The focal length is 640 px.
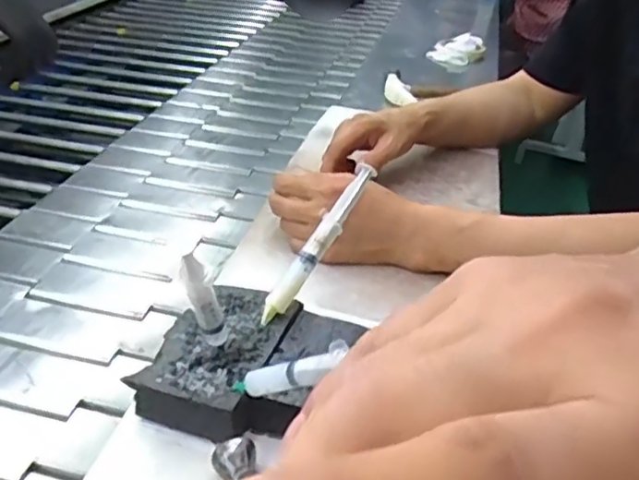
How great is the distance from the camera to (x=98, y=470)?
0.442m

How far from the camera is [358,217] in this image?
23.11 inches

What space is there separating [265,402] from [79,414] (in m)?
0.187

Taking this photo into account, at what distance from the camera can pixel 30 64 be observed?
1170 millimetres

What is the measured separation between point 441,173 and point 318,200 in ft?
0.884

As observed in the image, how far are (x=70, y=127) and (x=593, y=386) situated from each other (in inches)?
39.49

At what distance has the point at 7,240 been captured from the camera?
71.5 centimetres

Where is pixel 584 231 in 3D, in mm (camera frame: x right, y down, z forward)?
(237, -8, 576)

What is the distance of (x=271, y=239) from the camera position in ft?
2.101

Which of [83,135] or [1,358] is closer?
[1,358]

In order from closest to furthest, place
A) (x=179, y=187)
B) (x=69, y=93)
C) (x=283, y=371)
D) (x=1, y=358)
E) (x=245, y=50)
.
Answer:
(x=283, y=371) < (x=1, y=358) < (x=179, y=187) < (x=69, y=93) < (x=245, y=50)

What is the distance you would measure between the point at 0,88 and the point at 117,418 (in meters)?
0.850

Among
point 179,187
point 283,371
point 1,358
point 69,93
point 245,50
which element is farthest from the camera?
point 245,50

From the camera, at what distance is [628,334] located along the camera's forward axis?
0.130 m

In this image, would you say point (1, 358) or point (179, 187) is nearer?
point (1, 358)

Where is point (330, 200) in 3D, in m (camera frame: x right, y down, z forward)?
(0.010, -0.035, 0.578)

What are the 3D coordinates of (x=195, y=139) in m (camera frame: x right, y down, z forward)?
(-0.189, -0.153, 0.979)

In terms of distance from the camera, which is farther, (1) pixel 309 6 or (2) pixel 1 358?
(1) pixel 309 6

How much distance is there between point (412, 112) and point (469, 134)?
0.191m

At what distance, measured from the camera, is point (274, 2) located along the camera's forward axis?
1827 millimetres

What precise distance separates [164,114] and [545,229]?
693 mm

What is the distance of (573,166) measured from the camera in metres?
2.533

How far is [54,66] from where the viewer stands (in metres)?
1.241
